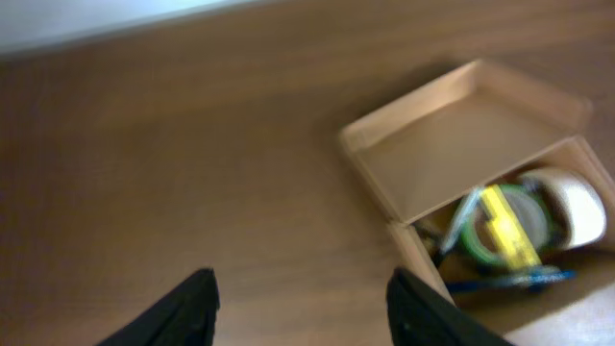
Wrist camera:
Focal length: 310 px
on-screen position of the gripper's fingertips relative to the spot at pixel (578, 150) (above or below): Below.
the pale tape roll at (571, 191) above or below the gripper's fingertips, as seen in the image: Above.
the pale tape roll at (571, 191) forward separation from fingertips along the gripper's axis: 0.202 m.
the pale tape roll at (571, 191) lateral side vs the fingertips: Right.
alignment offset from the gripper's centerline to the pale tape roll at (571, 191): 0.266 m right, 0.081 m down.
